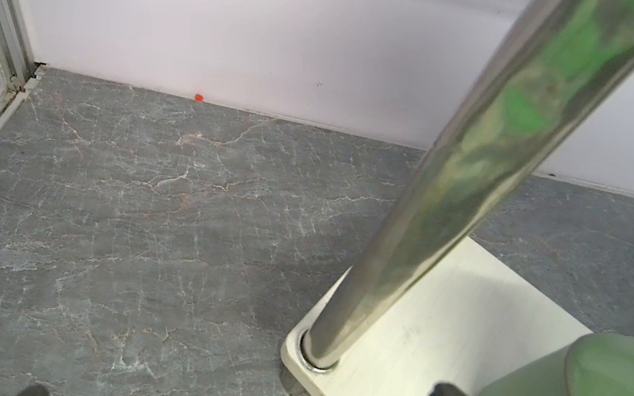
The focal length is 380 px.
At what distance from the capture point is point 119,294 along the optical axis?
11.95 inches

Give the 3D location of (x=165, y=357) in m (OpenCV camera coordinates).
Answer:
(-0.121, 0.120, 0.290)

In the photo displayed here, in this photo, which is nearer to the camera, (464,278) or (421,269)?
(421,269)

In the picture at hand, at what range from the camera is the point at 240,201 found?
405 millimetres

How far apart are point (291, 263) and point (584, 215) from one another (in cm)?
39.6

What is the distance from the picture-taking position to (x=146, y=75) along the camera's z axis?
47.2 cm

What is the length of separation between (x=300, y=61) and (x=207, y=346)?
32.9cm

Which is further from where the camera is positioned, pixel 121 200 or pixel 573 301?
pixel 573 301

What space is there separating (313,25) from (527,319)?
336 millimetres

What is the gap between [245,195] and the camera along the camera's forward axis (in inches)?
16.20

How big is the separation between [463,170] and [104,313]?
286mm

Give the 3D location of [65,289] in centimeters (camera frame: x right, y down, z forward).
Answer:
(-21.3, 7.4, 28.9)

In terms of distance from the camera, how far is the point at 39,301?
0.277 metres

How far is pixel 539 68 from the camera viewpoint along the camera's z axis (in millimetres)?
116

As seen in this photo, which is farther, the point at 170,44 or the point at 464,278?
the point at 170,44

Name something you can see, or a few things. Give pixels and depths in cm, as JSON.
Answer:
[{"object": "chrome leg", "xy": [507, 118], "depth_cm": 12.6}]

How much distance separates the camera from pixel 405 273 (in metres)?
0.177

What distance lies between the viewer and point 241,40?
45.3 centimetres
